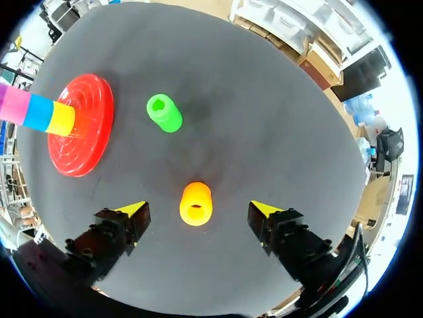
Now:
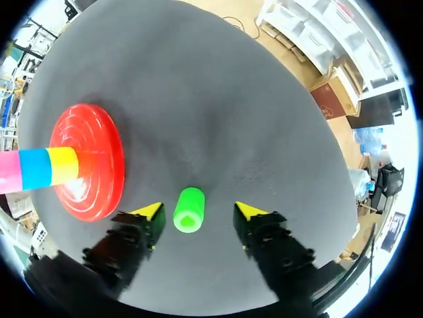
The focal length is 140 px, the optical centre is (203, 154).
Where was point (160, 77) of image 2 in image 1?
[142, 46]
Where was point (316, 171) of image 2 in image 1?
[291, 93]
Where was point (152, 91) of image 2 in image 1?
[136, 55]
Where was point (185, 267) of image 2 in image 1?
[175, 218]
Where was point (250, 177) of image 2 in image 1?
[222, 95]
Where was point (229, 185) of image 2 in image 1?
[203, 104]
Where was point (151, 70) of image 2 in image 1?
[135, 44]
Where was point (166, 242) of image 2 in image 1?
[150, 179]
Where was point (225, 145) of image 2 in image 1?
[194, 74]
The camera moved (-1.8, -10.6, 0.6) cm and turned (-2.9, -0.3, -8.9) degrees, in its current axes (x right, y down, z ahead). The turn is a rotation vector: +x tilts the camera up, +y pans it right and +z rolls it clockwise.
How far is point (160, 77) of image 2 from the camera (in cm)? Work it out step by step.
Same point in image 1: (142, 46)
Lens distortion: too large to triangulate
Depth ≈ 15.0 cm
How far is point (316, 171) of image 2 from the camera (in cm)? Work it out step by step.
Same point in image 1: (291, 93)
Lens distortion: too large to triangulate
Depth ≈ 16.0 cm
